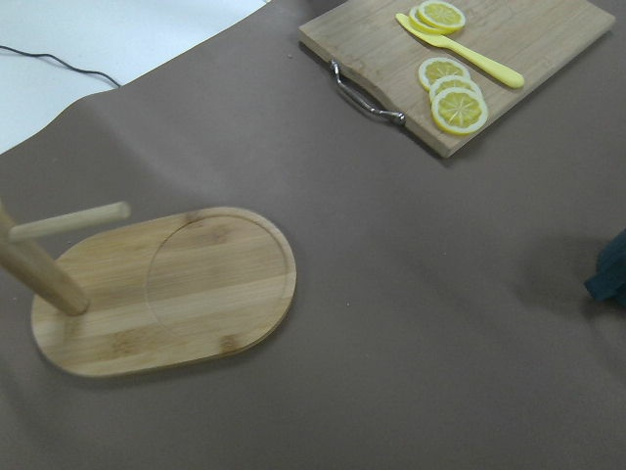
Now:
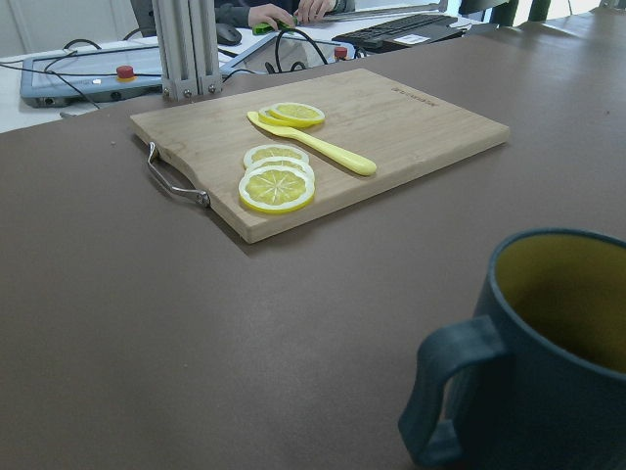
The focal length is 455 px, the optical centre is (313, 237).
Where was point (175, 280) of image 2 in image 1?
[409, 192]
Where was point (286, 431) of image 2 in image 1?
[514, 285]
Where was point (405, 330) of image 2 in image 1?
[564, 218]
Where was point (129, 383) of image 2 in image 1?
[418, 264]
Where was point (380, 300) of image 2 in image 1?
[544, 196]
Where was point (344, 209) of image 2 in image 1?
[500, 117]
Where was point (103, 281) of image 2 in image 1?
[362, 196]
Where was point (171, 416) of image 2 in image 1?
[451, 281]
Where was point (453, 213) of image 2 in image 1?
[578, 116]
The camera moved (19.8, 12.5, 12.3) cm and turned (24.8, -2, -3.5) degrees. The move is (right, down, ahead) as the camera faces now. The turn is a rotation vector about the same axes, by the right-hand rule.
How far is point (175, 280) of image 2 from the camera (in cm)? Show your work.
In image 1: (409, 192)
Lens distortion: small
With the camera's turn undone = (409, 192) rotated by (-24.8, 2, 3.5) degrees = (428, 403)
Shift in x = 428 - 175 = 253 px
Pixels from centre = 428 - 313 = 115 px
Depth = (focal length × move right - pixels from centre × move ahead) / shift = (455 × 19.8 - 115 × 12.3) / 253 = (9009 - 1414.5) / 253 = 7594.5 / 253 = 30.0 cm
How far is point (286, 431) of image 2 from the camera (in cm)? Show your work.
In image 1: (514, 285)
Lens distortion: small
With the camera's turn undone = (514, 285) rotated by (-24.8, 2, 3.5) degrees = (558, 528)
Shift in x = 558 - 286 = 272 px
Pixels from centre = 558 - 313 = 245 px
Depth = (focal length × move right - pixels from centre × move ahead) / shift = (455 × 19.8 - 245 × 12.3) / 272 = (9009 - 3013.5) / 272 = 5995.5 / 272 = 22.0 cm
